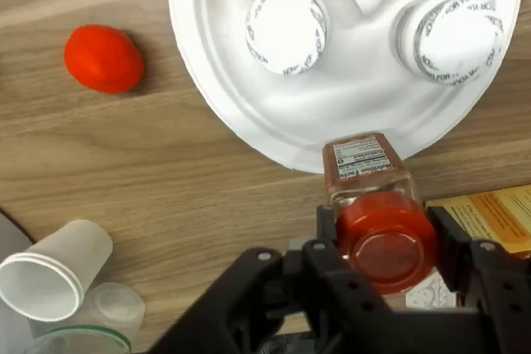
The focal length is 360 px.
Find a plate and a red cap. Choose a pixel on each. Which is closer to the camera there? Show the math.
Plate: at (357, 95), depth ≈ 26.8 cm
Red cap: at (387, 237), depth ≈ 14.4 cm
Compare the depths: 14.4 < 26.8
Answer: red cap
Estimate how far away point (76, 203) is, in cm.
31.3
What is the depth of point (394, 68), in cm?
25.8
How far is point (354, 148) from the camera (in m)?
0.210
